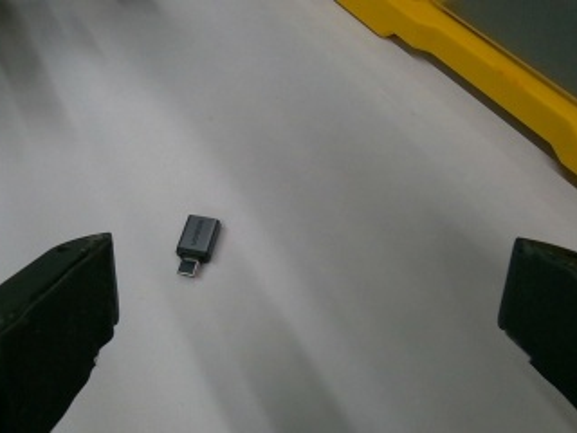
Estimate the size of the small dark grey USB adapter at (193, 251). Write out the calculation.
Real span ≈ 2.6 cm
Edge pixels: (187, 274), (204, 217)
Span in the image = √((204 - 187)² + (274 - 217)²) = 59 px
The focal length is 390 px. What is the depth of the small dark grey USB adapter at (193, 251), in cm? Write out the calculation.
Distance from the camera = focal length · real span / span in the image = 390 · 2.6 / 59 = 17.2 cm
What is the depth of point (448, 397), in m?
0.137
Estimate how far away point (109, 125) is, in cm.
21.5
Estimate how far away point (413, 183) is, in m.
0.181
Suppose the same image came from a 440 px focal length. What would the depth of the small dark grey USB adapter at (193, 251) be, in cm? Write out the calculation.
Distance from the camera = focal length · real span / span in the image = 440 · 2.6 / 59 = 19.4 cm
